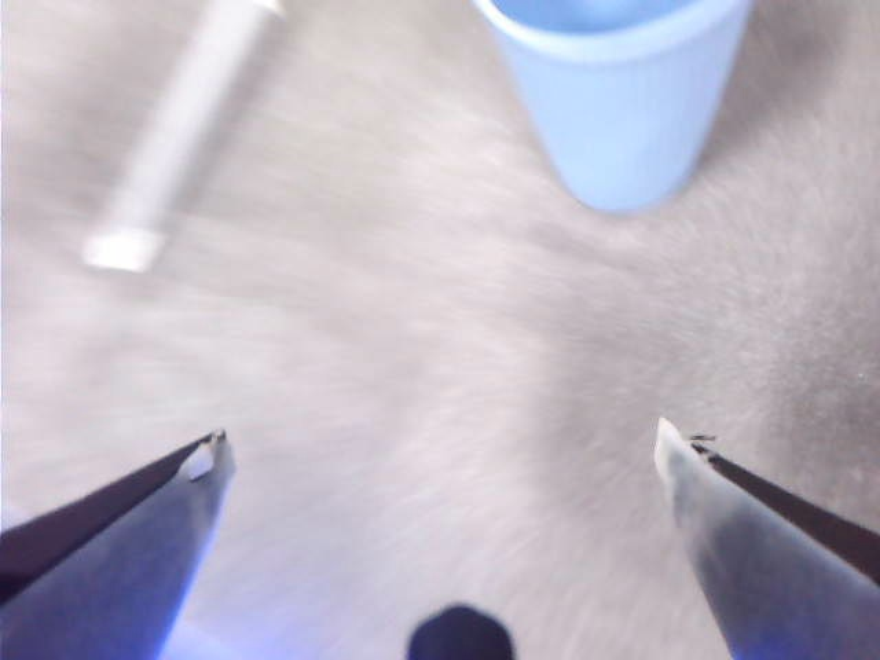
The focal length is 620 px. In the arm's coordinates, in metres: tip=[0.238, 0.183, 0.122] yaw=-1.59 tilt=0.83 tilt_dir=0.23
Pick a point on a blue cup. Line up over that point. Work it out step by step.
Blue cup: pixel (622, 79)
Spot straight below the gripper: (523, 517)
Offset right in the picture ≈ 0.046 m
Offset up in the picture ≈ 0.098 m
Picture right, in the arm's axes = (cos(yaw), sin(yaw)) = (cos(-1.59), sin(-1.59)) = (-0.019, -1.000)
Picture up, in the arm's axes = (-sin(yaw), cos(yaw)) = (1.000, -0.019)
Move = offset right * picture right + offset up * picture up = 0.046 * (-0.019, -1.000) + 0.098 * (1.000, -0.019) = (0.097, -0.048) m
Goal = tip + move = (0.238, 0.183) + (0.097, -0.048) = (0.335, 0.135) m
Length of the move = sqrt(0.097^2 + (-0.048)^2) = 0.108 m
Lined up before the move (within 0.02 m)? 0.108 >= 0.02, so no
